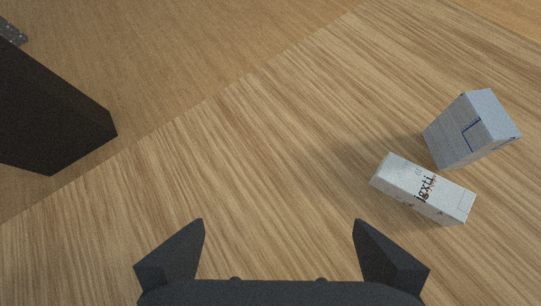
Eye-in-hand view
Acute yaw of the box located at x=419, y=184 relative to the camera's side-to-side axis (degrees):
36
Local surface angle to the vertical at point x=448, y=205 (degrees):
90
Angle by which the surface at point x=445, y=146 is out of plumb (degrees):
0
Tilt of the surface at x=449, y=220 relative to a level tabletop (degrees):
89
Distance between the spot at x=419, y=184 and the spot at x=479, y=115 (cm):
6.5
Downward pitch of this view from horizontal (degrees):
65
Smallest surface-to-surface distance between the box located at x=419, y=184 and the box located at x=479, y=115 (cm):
1.9
